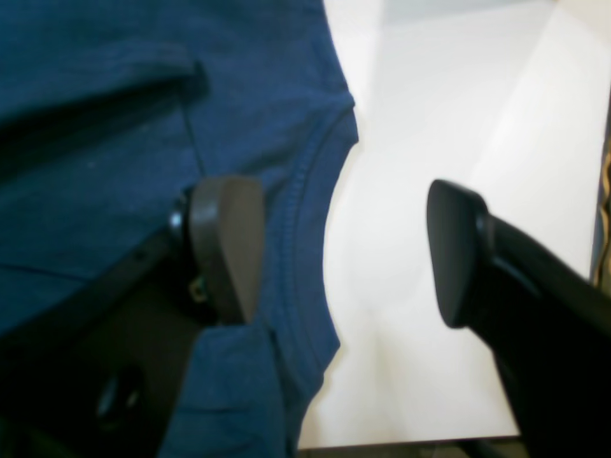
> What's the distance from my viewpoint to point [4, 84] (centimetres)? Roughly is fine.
Depth: 18 centimetres.
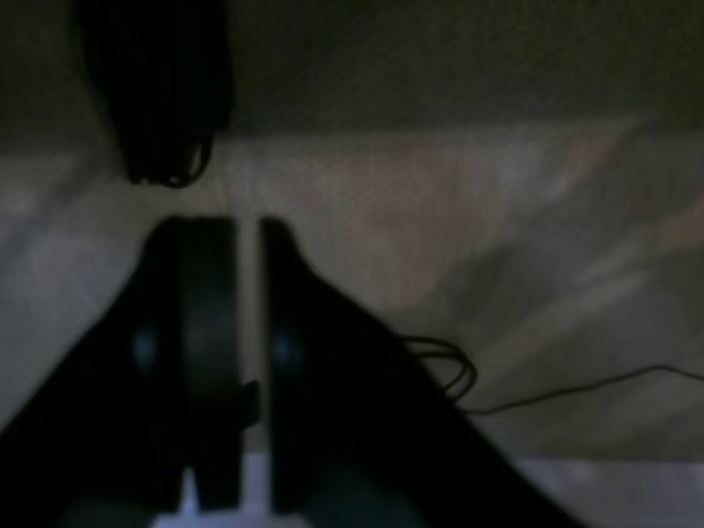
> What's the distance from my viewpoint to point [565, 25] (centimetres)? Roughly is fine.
Depth: 64 centimetres.
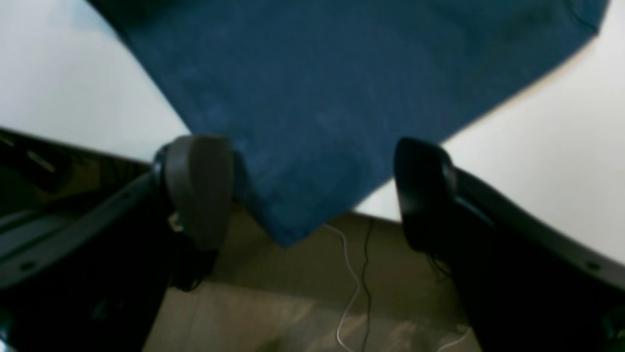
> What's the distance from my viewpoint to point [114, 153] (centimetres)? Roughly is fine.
Depth: 11 centimetres.
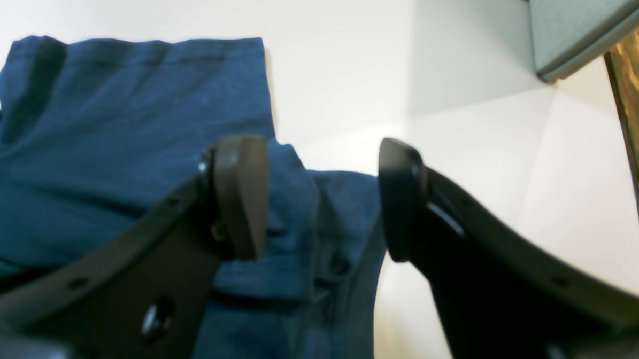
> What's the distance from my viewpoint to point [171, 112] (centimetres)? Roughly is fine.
Depth: 20 centimetres.
